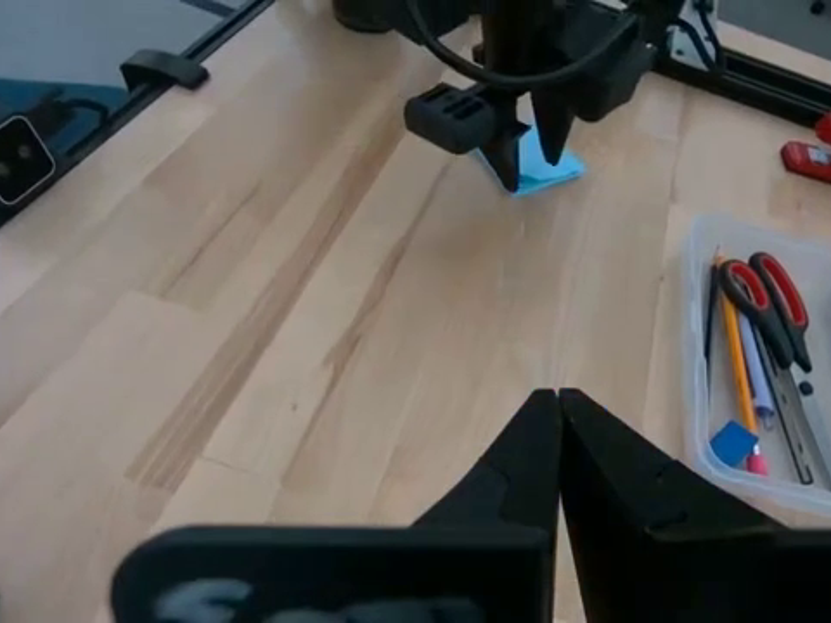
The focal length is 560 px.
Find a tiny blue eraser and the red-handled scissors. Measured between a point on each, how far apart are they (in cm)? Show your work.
Tiny blue eraser: at (733, 442), depth ≈ 34.1 cm
Red-handled scissors: at (760, 288), depth ≈ 41.6 cm
Offset in the image plane ≈ 11.0 cm
Depth offset = 41.6 - 34.1 = 7.5 cm
Distance = √(offset in the image plane² + depth offset²) = √(11.0² + 7.5²) = 13.3 cm
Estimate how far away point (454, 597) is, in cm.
3.6
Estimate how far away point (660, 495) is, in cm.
6.5
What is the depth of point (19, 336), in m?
0.31
